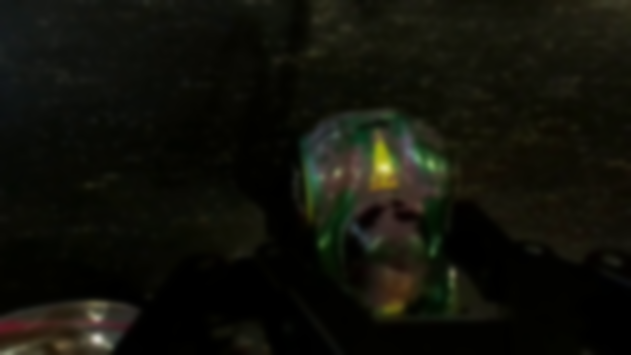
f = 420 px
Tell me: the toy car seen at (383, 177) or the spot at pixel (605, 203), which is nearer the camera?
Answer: The toy car seen at (383, 177).
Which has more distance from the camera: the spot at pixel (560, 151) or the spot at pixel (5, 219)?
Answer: The spot at pixel (560, 151).
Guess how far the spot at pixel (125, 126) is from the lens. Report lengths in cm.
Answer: Roughly 16.2 cm.
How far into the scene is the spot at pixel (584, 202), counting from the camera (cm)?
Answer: Roughly 21.0 cm.
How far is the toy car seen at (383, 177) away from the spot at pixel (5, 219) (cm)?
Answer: Roughly 14.7 cm.
